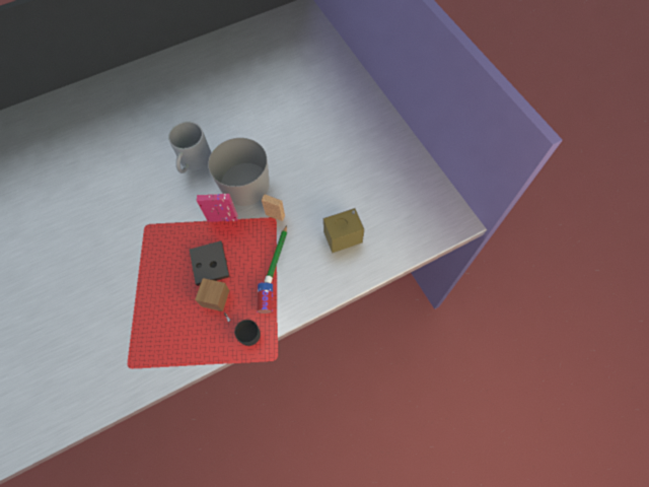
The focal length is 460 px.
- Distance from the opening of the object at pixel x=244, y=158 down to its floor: 9.3 cm
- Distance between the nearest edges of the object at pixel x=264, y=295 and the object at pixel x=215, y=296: 6.5 cm
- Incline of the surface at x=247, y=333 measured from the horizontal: 0°
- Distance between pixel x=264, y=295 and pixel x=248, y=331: 8.2 cm
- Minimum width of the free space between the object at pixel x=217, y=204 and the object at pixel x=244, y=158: 1.9 cm
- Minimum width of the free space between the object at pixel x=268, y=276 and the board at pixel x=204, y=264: 8.1 cm
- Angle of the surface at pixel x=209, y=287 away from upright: 90°
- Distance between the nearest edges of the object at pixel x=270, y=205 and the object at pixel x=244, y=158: 2.8 cm
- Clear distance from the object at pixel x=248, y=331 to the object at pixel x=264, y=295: 2.4 cm
